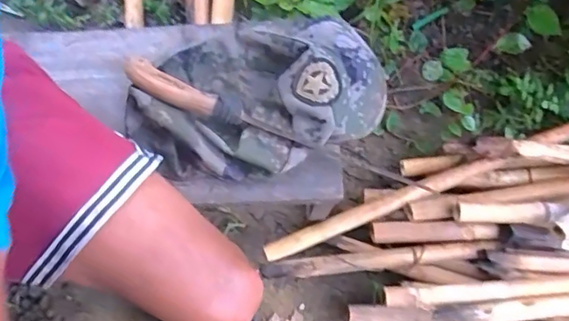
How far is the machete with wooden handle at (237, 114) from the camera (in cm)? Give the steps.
Opposite edges: (129, 58), (436, 194)
Physical span ≈ 34.6 cm
Apparent span = √((436 − 129)² + (194 − 58)²) = 336 px
Focal length ≈ 540 px
Depth = focal length × physical span ÷ apparent span = 540 × 34.6 ÷ 336 = 55.6 cm
